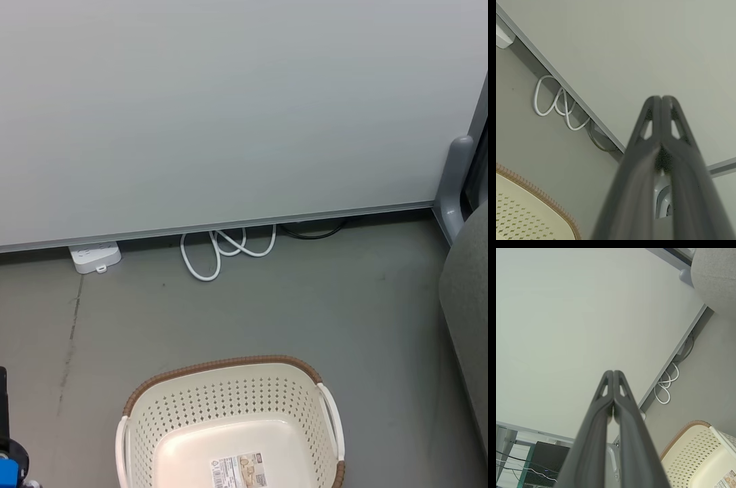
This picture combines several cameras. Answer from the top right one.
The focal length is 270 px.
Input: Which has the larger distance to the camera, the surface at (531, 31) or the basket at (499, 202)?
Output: The surface at (531, 31)
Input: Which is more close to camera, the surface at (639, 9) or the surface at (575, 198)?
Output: The surface at (639, 9)
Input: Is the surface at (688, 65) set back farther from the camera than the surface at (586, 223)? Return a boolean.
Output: False
